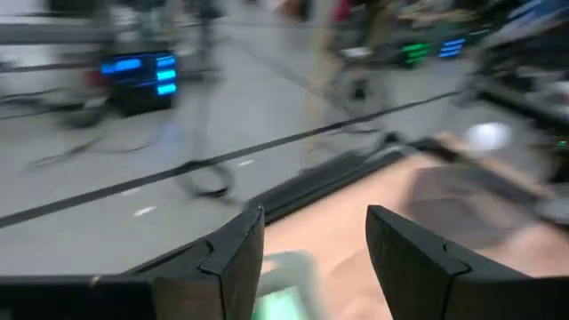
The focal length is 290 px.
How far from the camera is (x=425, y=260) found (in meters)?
0.067

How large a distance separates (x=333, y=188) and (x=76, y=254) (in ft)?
4.260

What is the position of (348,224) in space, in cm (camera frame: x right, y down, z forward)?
(10.6, 10.5, 49.3)

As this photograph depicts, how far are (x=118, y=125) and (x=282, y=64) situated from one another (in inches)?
91.68

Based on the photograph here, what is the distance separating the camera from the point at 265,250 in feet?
1.372

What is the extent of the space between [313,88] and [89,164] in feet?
7.883

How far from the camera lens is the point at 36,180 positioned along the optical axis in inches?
61.04

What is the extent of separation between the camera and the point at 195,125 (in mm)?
2270

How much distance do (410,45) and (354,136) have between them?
285.3 cm

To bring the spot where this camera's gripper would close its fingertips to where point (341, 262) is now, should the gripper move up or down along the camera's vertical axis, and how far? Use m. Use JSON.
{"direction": "down", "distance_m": 0.129}

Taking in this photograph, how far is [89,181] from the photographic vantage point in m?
1.608

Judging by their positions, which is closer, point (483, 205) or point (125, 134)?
point (483, 205)

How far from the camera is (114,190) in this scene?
160.2cm

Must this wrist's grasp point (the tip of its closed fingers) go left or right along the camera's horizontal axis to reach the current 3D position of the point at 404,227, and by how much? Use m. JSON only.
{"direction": "right", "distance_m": 0.024}

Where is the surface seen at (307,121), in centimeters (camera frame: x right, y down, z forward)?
(18.9, -38.7, 268.1)

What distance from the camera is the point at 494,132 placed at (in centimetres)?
57.9

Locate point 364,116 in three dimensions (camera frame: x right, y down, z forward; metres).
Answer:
(0.720, -0.425, 2.652)

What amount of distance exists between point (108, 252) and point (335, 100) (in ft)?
7.159

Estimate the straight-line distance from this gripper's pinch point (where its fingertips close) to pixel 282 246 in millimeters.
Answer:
336

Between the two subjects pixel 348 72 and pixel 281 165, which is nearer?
pixel 281 165

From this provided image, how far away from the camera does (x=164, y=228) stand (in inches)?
57.34

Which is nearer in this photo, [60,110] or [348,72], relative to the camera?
[60,110]

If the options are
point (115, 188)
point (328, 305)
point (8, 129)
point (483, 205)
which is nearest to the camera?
point (328, 305)

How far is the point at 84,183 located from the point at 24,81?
1409mm

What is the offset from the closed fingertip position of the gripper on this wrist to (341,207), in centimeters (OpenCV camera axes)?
(9.0, 6.2, 41.4)

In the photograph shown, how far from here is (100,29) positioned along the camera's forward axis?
74.19 inches

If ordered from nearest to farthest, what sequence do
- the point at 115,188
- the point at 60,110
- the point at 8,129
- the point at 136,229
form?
the point at 136,229, the point at 115,188, the point at 8,129, the point at 60,110
